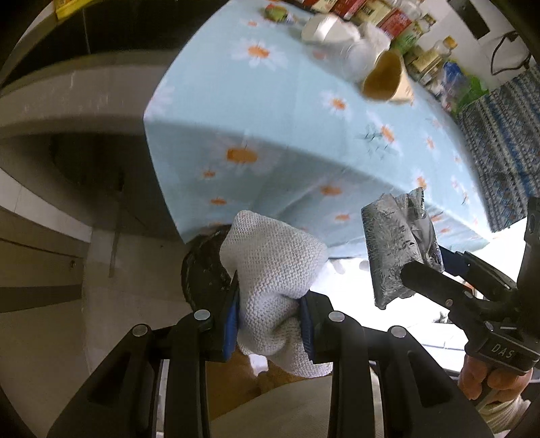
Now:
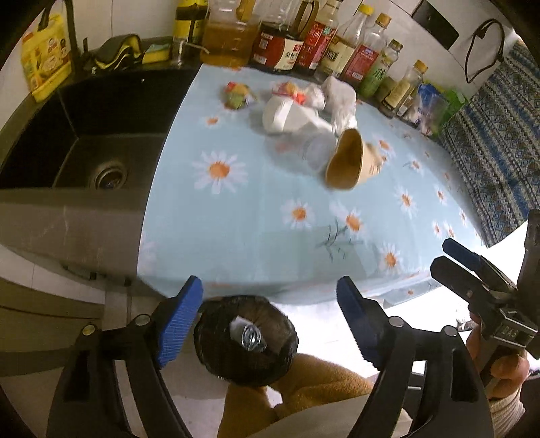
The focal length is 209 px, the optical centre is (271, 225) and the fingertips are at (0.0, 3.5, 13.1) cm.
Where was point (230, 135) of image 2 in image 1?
[270, 34]
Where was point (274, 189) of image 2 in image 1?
[313, 79]
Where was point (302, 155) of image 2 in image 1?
[339, 65]
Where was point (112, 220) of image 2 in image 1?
[127, 72]
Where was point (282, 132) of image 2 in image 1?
[322, 43]
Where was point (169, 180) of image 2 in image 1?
[204, 47]
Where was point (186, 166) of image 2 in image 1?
[224, 42]
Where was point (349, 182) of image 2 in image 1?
[386, 94]
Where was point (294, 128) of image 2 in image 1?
[335, 39]
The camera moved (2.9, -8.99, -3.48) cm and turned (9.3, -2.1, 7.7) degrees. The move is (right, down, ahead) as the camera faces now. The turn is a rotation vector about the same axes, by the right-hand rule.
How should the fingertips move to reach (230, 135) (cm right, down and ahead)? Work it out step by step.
Match in image 1: (270, 34)
Lens distortion: too large to triangulate
Depth ≈ 25.4 cm
Right of the camera ≈ -5.4 cm
Down from the camera ≈ -11.9 cm
From the fingertips = (right, down, depth) − fingertips = (-5.4, -11.9, 25.4) − (0.0, 3.5, 13.1) = (-5.4, -15.4, 12.3) cm
Between the fingers? no
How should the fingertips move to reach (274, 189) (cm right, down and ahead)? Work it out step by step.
Match in image 1: (313, 79)
Lens distortion: too large to triangulate
Depth ≈ 23.7 cm
Right of the camera = (x − centre x) × depth / focal length = (274 − 271) × 23.7 / 209 = 0.3 cm
Down from the camera = (y − centre y) × depth / focal length = (189 − 225) × 23.7 / 209 = -4.1 cm
From the fingertips = (right, down, depth) − fingertips = (0.3, -4.1, 23.7) − (0.0, 3.5, 13.1) = (0.3, -7.6, 10.6) cm
Between the fingers? no
